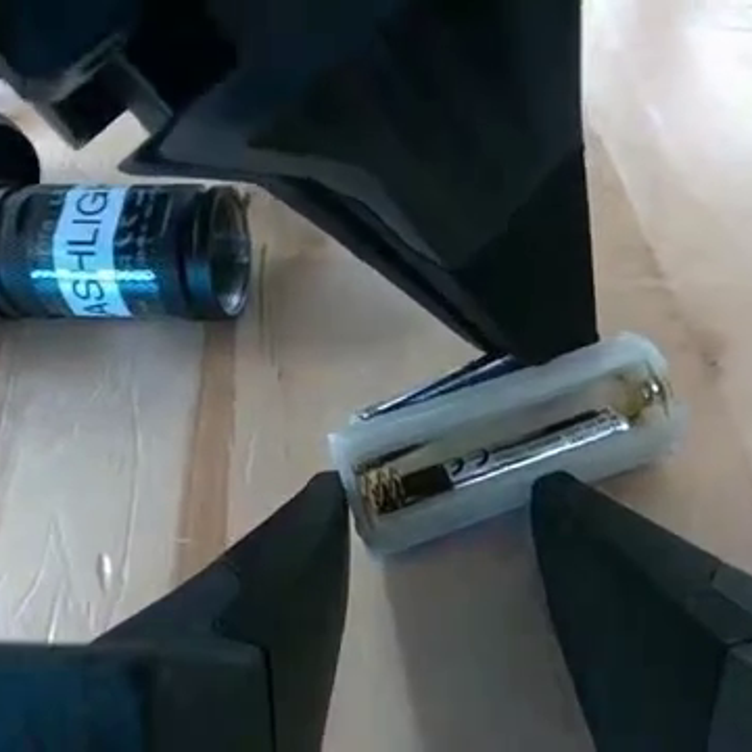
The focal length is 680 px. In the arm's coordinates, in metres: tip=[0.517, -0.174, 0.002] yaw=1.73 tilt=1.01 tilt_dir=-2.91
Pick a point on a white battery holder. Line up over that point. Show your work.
White battery holder: at (523, 452)
Spot straight below the gripper: (441, 499)
Offset right in the picture: about 0.013 m
Offset up in the picture: about 0.005 m
Picture right, in the arm's axes = (cos(yaw), sin(yaw)) = (cos(1.73), sin(1.73)) = (-0.159, 0.987)
Picture up, in the arm's axes = (-sin(yaw), cos(yaw)) = (-0.987, -0.159)
Move = offset right * picture right + offset up * picture up = 0.013 * (-0.159, 0.987) + 0.005 * (-0.987, -0.159) = (-0.007, 0.012) m
New position = tip + move = (0.517, -0.174) + (-0.007, 0.012) = (0.510, -0.162) m
Length of the move = sqrt((-0.007)^2 + 0.012^2) = 0.014 m
Lined up before the move (within 0.02 m)? 0.014 < 0.02, so yes
